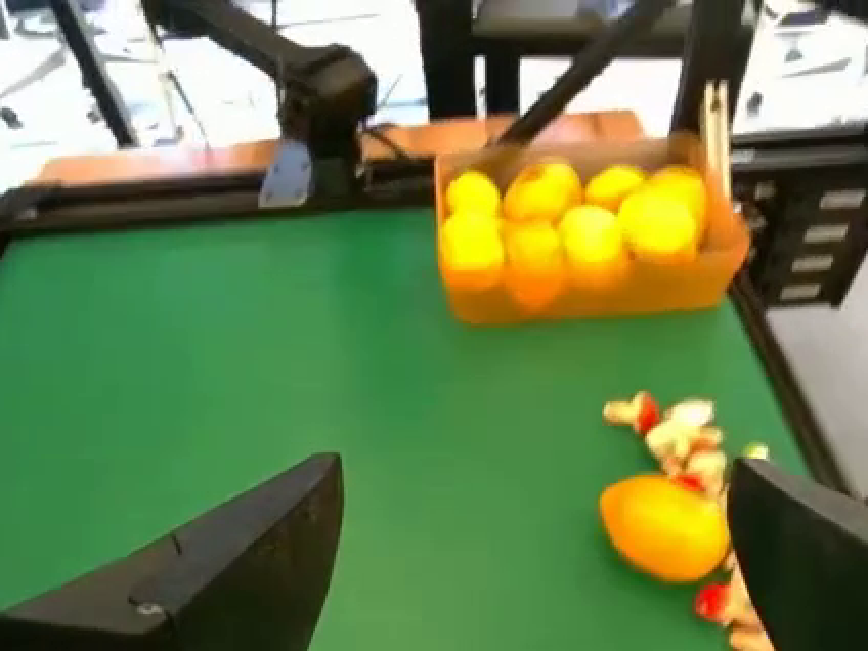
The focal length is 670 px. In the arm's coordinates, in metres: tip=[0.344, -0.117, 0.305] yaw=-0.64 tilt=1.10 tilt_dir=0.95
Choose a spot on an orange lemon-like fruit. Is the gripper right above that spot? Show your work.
Orange lemon-like fruit: at (469, 252)
Going straight down, the gripper lands: below the image
Offset right in the image ≈ -0.012 m
Offset up in the image ≈ 0.361 m
Image right, in the arm's axes = (cos(yaw), sin(yaw)) = (cos(-0.64), sin(-0.64)) = (0.802, -0.597)
Image up, in the arm's axes = (-sin(yaw), cos(yaw)) = (0.597, 0.802)
Move = offset right × image right + offset up × image up = -0.012 × (0.802, -0.597) + 0.361 × (0.597, 0.802) = (0.206, 0.297) m
New position = tip + move = (0.344, -0.117) + (0.206, 0.297) = (0.550, 0.180) m
Length of the move = √(0.206² + 0.297²) = 0.361 m
Lined up (within 0.02 m)? 0.361 ≥ 0.02, so no
